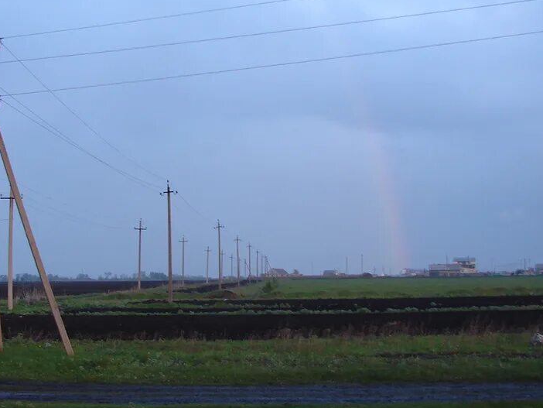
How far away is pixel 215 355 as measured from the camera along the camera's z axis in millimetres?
23565

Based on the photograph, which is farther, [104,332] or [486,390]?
[104,332]

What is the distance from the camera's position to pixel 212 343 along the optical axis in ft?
94.5

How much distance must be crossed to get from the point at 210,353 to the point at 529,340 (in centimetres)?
1179

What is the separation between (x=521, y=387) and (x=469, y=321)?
18.9 m

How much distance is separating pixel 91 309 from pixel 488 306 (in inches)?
1113

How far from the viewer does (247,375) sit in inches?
769

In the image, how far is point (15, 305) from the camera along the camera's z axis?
55741 millimetres

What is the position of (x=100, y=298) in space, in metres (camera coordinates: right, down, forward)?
(-18.34, 10.16, 79.08)

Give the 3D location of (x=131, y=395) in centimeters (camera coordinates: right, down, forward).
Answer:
(-325, 442, 1700)

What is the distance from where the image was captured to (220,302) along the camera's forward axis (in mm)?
65279

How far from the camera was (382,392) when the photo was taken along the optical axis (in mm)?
16941

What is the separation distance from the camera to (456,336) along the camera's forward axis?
98.5 feet

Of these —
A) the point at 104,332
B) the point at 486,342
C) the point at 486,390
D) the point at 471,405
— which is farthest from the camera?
the point at 104,332

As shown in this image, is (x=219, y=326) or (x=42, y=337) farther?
(x=219, y=326)

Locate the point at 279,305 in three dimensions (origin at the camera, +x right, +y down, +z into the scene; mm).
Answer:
(619, 7954, 58124)

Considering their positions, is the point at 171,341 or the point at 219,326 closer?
the point at 171,341

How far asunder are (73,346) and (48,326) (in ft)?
28.0

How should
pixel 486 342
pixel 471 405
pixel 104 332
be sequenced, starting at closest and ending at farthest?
pixel 471 405 < pixel 486 342 < pixel 104 332

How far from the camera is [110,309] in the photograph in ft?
179

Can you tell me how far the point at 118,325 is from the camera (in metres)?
36.8

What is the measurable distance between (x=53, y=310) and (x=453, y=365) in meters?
12.3

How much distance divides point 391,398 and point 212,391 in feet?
13.9
